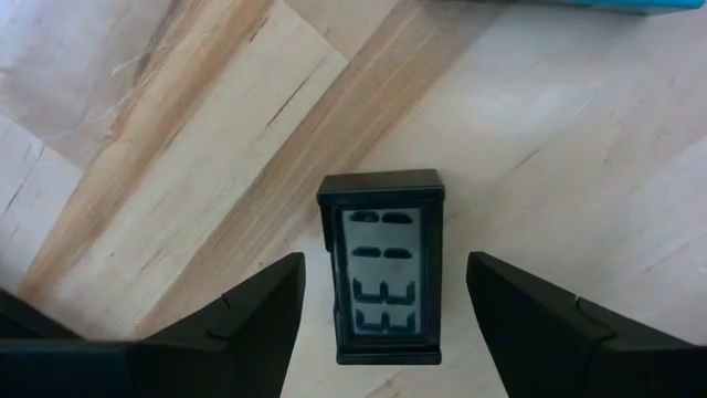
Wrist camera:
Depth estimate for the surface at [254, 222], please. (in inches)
About 4.5in from the camera.
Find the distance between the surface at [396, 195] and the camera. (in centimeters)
Roughly 8.9cm from the viewpoint.
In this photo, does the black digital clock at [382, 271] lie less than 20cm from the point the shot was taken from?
yes
